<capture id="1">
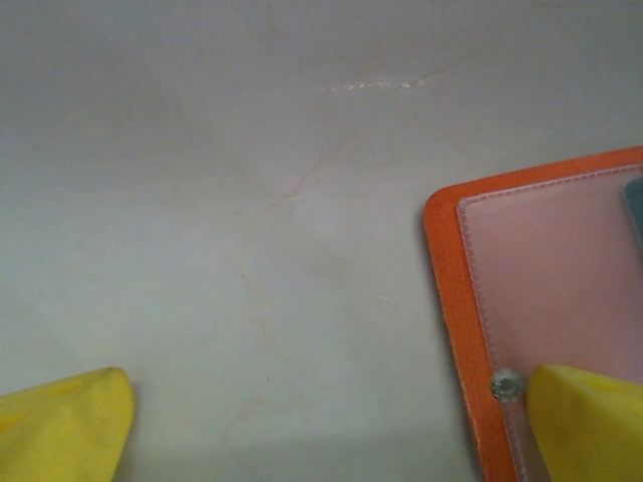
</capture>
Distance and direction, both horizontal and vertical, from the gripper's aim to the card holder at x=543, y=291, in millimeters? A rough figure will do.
58 mm to the right, 14 mm up
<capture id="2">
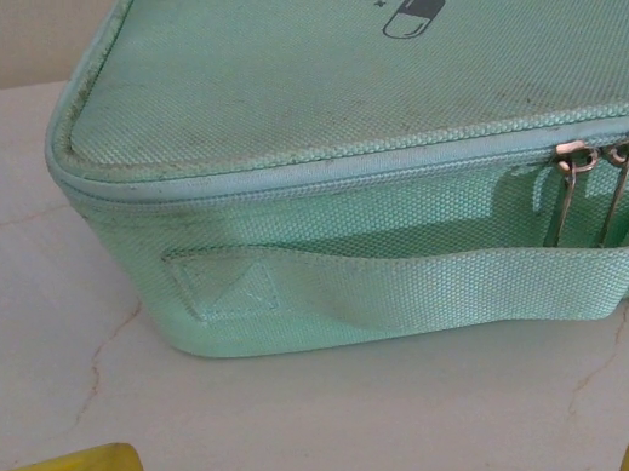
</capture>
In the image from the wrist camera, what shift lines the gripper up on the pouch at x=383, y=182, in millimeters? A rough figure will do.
1 mm to the right, 43 mm up
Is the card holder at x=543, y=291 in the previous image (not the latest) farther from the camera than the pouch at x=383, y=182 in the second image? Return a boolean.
false
